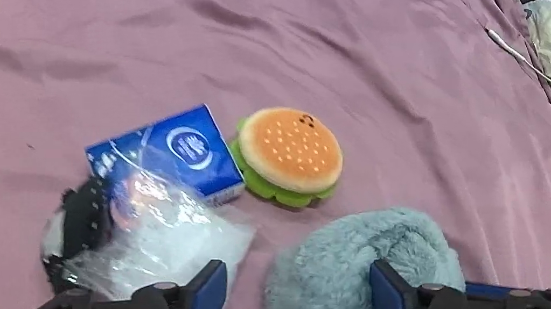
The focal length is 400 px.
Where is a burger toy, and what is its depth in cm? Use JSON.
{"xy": [287, 155], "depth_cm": 21.8}
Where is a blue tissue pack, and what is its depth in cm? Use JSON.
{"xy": [185, 150], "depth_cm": 20.3}
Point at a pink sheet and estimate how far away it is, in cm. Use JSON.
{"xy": [39, 23], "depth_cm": 23.8}
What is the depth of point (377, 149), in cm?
28.1
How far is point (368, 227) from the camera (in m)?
0.16
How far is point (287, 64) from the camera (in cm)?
30.2
